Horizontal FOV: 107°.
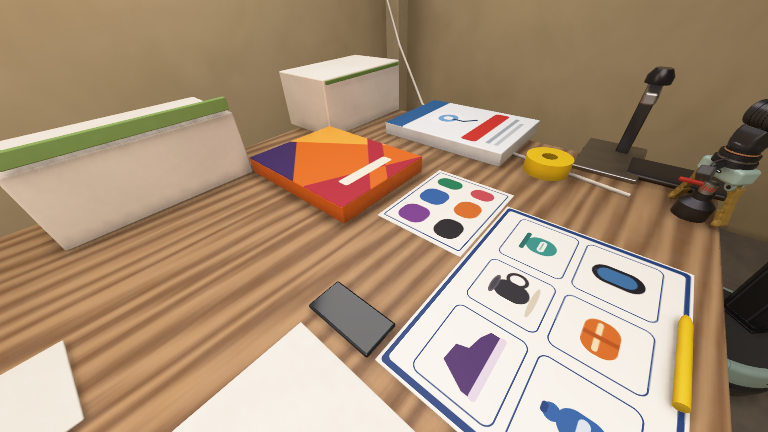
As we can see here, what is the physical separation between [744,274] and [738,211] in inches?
16.61

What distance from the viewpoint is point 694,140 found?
5.327ft

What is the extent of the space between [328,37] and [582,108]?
5.783 feet

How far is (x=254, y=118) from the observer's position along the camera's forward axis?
1774 mm

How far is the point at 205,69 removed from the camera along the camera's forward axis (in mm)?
1485

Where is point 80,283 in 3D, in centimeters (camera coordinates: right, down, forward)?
(-63.3, 14.1, 59.7)

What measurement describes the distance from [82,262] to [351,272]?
2.016ft

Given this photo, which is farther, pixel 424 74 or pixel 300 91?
pixel 424 74

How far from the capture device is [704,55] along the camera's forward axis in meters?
1.454

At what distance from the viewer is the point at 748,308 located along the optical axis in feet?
3.359

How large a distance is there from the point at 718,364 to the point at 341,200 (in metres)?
0.717

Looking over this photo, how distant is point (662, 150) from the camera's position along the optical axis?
1.734m

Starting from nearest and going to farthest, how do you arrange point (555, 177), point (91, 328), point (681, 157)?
1. point (91, 328)
2. point (555, 177)
3. point (681, 157)

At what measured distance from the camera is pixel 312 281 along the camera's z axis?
58.0cm

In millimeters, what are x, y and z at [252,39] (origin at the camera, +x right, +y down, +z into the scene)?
(-734, -985, 1598)

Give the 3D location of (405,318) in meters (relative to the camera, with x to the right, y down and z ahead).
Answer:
(0.038, 0.182, 0.508)

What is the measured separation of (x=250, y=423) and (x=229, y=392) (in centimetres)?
6.0

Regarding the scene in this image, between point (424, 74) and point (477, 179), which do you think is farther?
point (424, 74)

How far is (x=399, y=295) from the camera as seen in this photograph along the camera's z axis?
0.546 metres

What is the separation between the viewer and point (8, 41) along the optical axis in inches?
39.88

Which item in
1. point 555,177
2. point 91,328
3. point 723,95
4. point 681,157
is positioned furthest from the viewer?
point 681,157

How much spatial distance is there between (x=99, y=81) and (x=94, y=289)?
1143 millimetres
